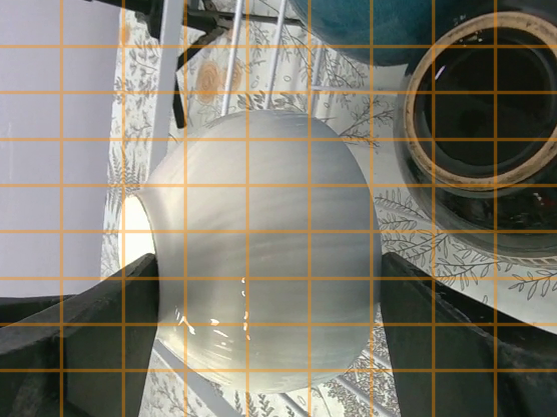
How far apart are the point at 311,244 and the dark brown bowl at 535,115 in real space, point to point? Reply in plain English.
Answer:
roughly 74 millimetres
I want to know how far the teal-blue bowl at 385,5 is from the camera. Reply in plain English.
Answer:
It's about 182 millimetres away.
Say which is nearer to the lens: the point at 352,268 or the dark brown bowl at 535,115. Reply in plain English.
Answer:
The dark brown bowl at 535,115 is closest.
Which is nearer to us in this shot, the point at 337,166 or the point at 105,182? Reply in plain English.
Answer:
The point at 337,166, it seems.
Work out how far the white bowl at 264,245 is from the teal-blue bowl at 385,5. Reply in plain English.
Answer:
Roughly 119 millimetres in a straight line.
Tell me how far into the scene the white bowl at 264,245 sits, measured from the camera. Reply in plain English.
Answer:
134 millimetres.
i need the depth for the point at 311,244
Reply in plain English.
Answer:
Around 137 millimetres.
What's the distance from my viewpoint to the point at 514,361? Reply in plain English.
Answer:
Close to 65 millimetres.
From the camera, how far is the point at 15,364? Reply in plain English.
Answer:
About 64 millimetres.
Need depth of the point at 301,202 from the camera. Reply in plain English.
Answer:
Somewhere near 138 millimetres.
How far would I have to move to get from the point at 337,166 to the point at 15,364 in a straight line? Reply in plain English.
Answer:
I get 112 millimetres.
